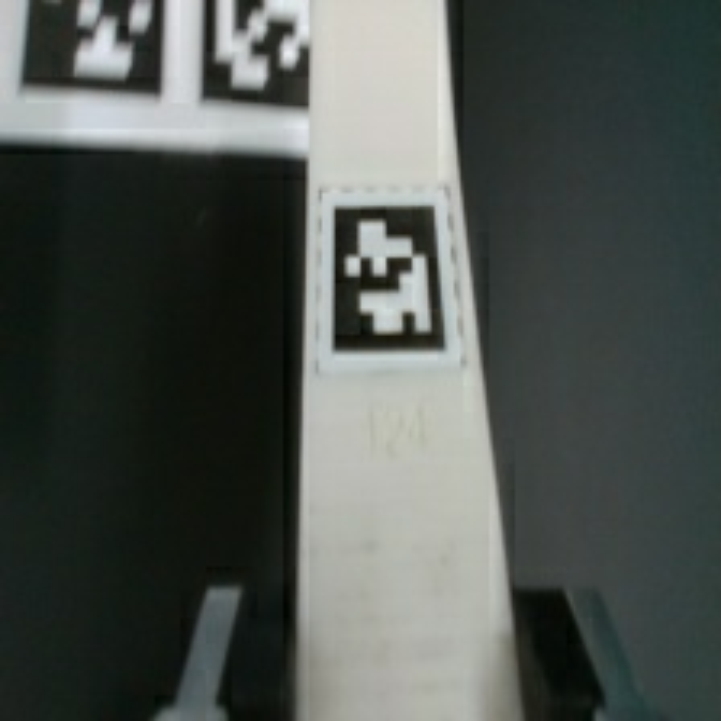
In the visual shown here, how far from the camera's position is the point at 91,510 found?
160 mm

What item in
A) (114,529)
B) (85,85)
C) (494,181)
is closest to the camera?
(114,529)

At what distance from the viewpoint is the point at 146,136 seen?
183 mm

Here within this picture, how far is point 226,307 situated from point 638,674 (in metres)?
0.16

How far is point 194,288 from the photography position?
0.582 ft

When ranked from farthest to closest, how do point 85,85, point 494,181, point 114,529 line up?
point 494,181 → point 85,85 → point 114,529

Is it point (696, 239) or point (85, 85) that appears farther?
point (696, 239)

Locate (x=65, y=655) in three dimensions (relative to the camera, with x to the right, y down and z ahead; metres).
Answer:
(-0.090, 0.051, 0.152)

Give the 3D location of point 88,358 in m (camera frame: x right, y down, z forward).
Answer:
(-0.091, 0.001, 0.168)

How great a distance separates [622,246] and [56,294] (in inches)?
8.40

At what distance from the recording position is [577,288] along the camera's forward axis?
20.4 cm

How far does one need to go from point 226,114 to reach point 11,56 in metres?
0.07

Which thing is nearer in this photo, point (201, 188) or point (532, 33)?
point (201, 188)

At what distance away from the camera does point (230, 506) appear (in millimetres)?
167

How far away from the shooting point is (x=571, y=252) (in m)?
0.21

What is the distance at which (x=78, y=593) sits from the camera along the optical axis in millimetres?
156

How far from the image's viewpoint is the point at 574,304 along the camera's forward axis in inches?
7.97

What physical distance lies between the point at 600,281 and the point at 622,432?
0.115 feet

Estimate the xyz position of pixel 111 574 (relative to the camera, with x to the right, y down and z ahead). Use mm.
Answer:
(-79, 38, 158)

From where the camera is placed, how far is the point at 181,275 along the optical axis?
0.18 metres

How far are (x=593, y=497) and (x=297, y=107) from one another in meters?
0.14

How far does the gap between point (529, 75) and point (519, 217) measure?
0.04 m
